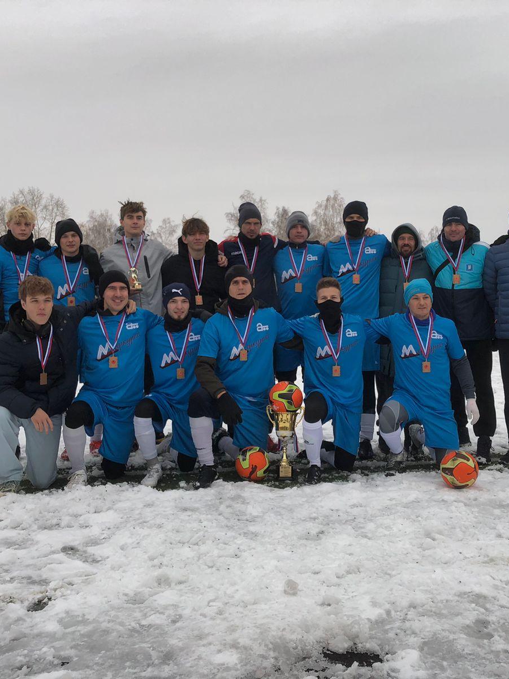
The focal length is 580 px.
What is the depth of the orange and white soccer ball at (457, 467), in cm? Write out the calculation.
Edge pixels: (440, 469), (478, 469)
Physical size ~ 28.1 cm
Apparent size = 478 - 440 = 38 px
Distance from the camera = focal length * physical size / apparent size = 580 * 28.1 / 38 = 428.9 cm
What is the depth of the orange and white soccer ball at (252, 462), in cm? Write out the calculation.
Edge pixels: (252, 446), (252, 481)
Physical size ~ 27.4 cm
Apparent size = 481 - 446 = 35 px
Distance from the camera = focal length * physical size / apparent size = 580 * 27.4 / 35 = 454.1 cm
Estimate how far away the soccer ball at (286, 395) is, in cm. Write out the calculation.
Edge pixels: (268, 396), (303, 396)
Physical size ~ 27.7 cm
Apparent size = 303 - 268 = 35 px
Distance from the camera = focal length * physical size / apparent size = 580 * 27.7 / 35 = 459.0 cm
